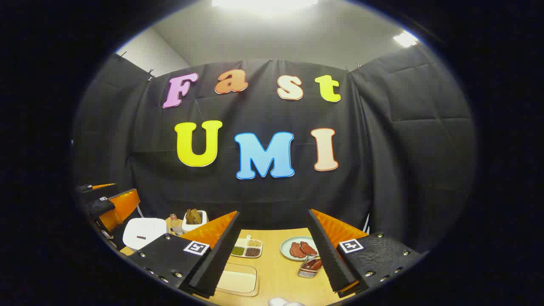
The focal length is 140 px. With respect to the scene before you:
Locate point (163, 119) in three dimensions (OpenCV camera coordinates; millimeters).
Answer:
(-783, -301, 717)

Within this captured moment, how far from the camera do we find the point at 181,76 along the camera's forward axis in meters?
0.74

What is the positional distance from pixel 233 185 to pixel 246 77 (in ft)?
2.73

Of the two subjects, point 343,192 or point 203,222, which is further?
point 343,192

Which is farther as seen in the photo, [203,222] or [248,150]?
[248,150]

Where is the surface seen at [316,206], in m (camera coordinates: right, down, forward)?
(0.289, 0.374, 0.814)

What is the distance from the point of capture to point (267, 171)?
0.81 m

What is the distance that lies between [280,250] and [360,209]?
0.65 metres

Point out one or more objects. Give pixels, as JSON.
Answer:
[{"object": "wooden worktop", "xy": [280, 272]}]

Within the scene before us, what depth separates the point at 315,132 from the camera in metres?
0.85

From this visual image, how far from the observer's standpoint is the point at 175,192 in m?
0.73

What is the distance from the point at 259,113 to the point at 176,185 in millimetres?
771

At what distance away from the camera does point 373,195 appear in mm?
698

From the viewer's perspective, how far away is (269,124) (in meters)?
0.81

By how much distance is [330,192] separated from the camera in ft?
2.70

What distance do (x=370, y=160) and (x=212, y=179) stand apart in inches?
41.73

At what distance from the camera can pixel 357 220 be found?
2.471 feet
